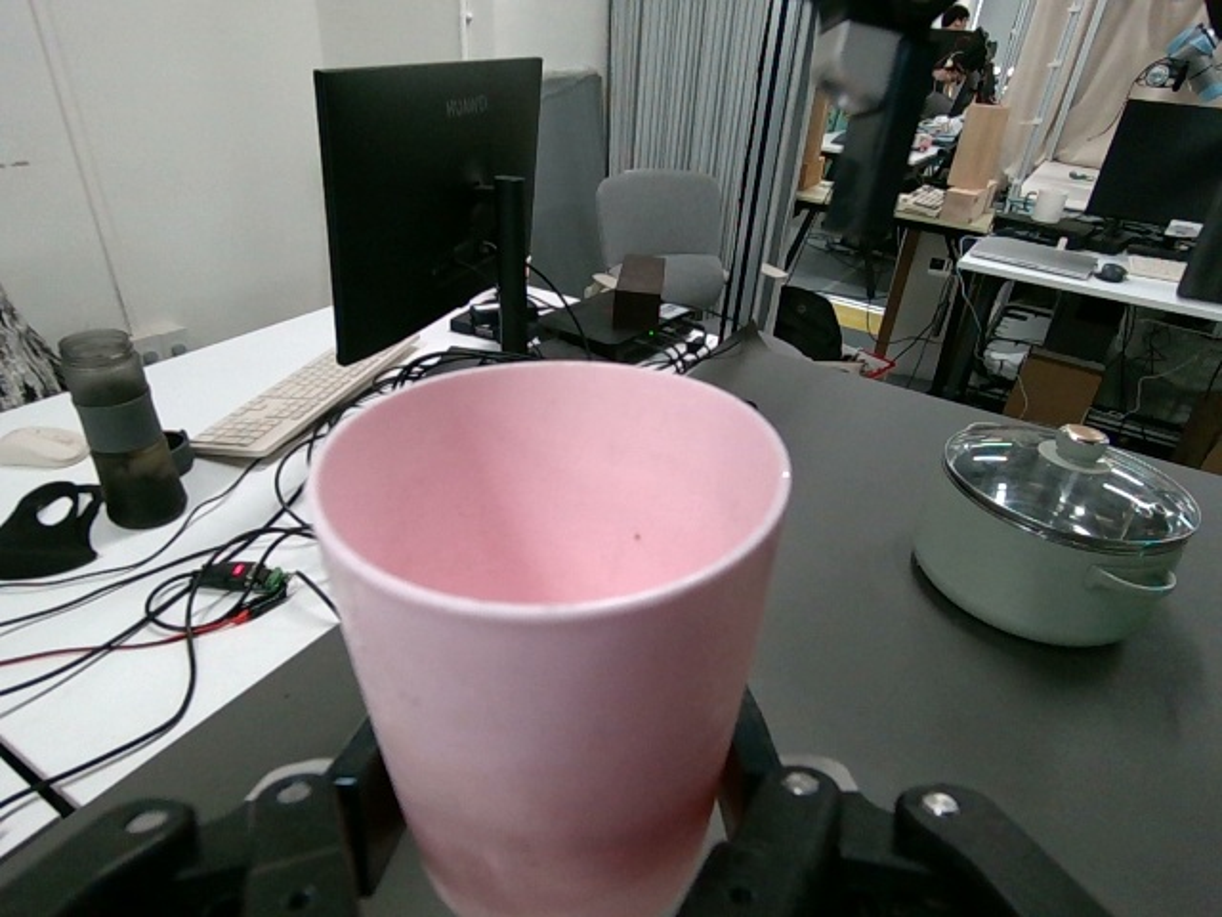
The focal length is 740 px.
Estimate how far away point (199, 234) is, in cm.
220.3
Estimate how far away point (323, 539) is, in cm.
8.9
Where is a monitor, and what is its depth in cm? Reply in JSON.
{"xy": [426, 144], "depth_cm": 88.2}
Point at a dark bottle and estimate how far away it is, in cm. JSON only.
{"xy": [104, 373], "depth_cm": 74.5}
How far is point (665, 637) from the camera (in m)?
0.084
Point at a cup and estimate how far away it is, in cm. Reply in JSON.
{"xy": [548, 535], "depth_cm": 14.7}
